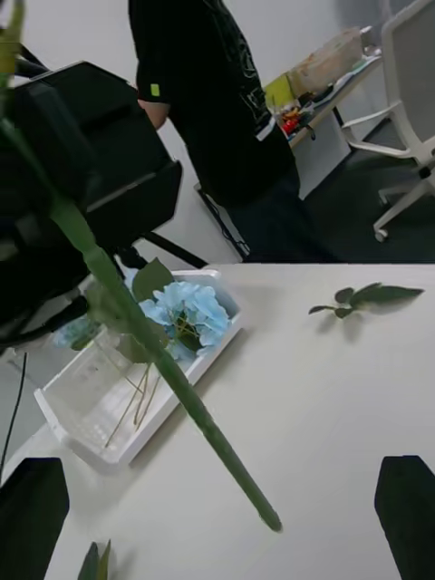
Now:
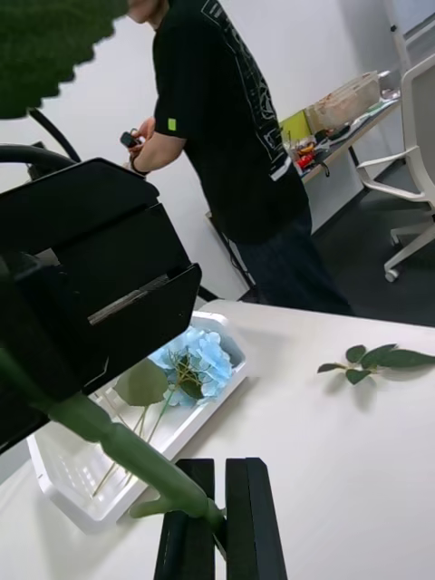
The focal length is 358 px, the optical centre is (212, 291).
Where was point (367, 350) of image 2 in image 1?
[355, 291]
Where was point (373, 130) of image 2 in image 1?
[357, 89]
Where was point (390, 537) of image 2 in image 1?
[377, 442]
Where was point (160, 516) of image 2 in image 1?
[170, 455]
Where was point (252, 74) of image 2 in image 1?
[230, 30]
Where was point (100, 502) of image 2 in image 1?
[112, 451]
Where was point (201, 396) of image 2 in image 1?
[200, 346]
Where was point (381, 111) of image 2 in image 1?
[364, 68]
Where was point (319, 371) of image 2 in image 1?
[310, 312]
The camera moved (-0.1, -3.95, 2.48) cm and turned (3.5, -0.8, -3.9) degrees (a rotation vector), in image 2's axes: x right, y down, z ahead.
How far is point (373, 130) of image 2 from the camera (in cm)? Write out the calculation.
Same point in image 1: (357, 89)
Lens distortion: small
Corrected for the turn = (357, 89) rotated by (-3.5, 0.8, 3.9) degrees = (371, 126)
Disparity in y = 126 - 130 = -4 px, too small to triangulate
Estimated depth ≈ 312.3 cm
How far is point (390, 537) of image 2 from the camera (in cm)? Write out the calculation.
Same point in image 1: (377, 442)
Lens distortion: too large to triangulate
Estimated depth ≈ 32.7 cm
